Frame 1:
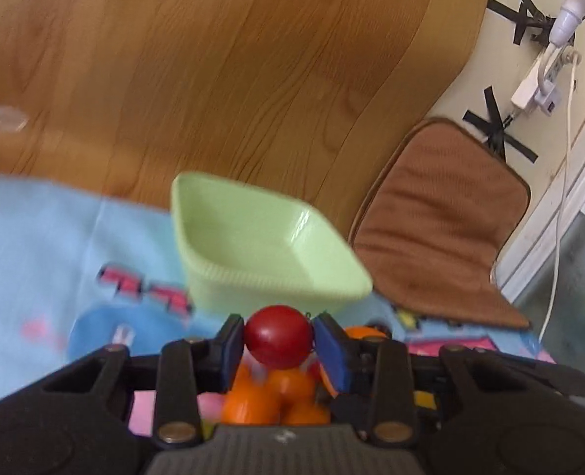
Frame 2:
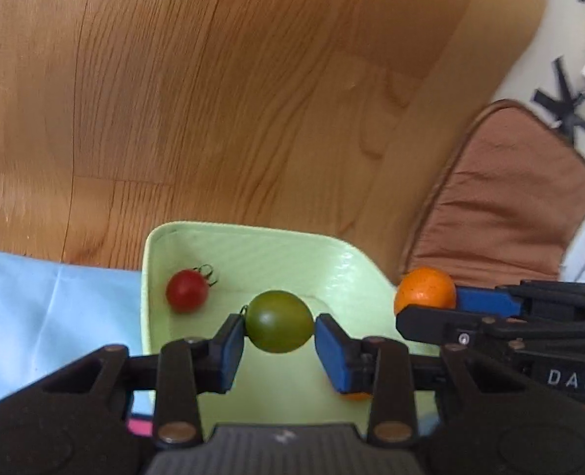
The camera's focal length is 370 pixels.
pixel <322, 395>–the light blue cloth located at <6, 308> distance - 8.6 inches.
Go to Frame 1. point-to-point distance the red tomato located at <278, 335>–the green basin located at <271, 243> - 10.8 inches.
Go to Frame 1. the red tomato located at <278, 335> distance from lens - 5.6 inches.
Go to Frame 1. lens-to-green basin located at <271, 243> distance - 16.3 inches.
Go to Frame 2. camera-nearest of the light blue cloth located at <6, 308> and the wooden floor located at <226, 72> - The light blue cloth.
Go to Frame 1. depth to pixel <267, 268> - 14.8 inches.
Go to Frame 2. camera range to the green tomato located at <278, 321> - 5.5 inches.
